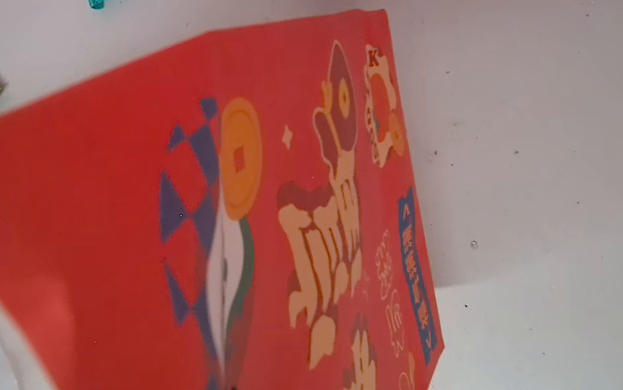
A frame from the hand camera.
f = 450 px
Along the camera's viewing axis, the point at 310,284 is 0.128 m out.
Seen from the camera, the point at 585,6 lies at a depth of 0.381 m.
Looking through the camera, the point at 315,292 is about 0.131 m away.
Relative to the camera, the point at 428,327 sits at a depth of 0.264 m.
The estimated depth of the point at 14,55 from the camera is 0.528 m.
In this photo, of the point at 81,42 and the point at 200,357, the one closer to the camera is the point at 200,357.
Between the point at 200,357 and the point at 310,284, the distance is 0.052 m.
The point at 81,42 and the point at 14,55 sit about 0.119 m from each other.
